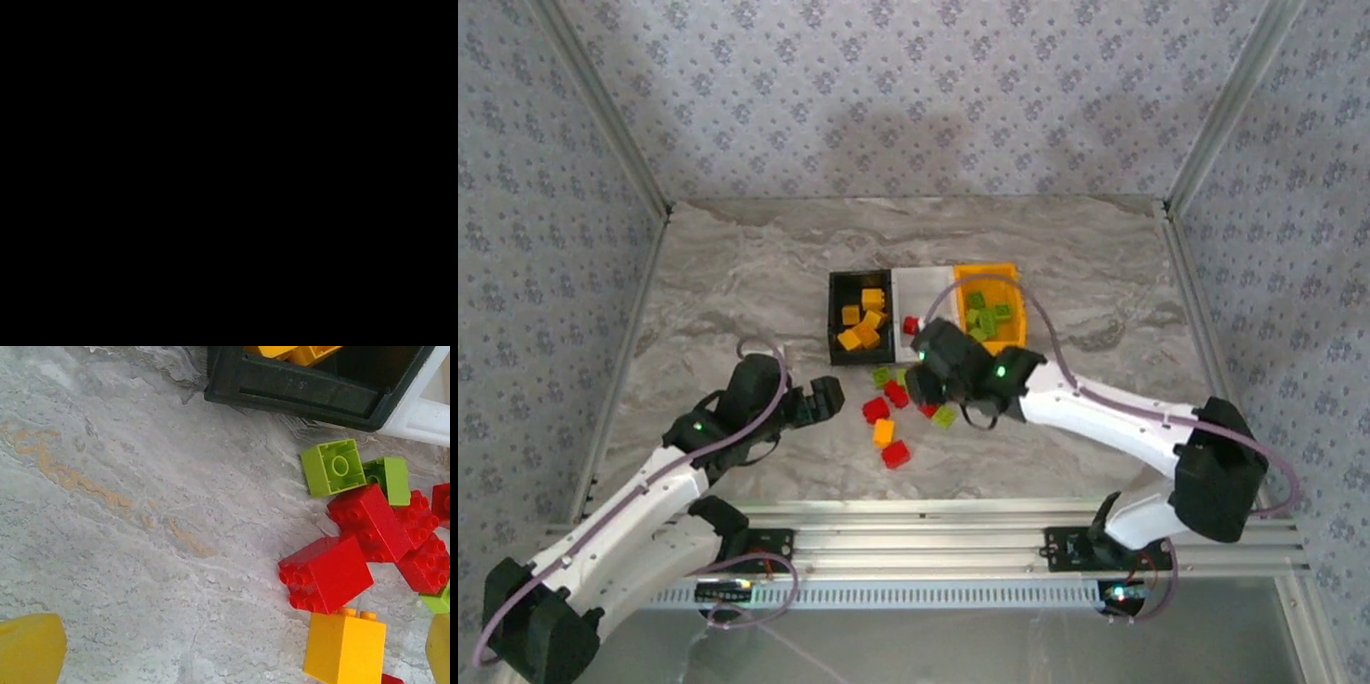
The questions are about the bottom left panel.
Cam view up-or-down from the gripper axis for the black bin located at column 310, row 386	Up.
jaw alignment to the yellow lego located at column 344, row 650	Right: 5.5 centimetres, down: 9.0 centimetres.
required lateral move for the black bin located at column 310, row 386	Right.
approach-axis distance from the fingertips to the black bin located at column 310, row 386	14.2 centimetres.
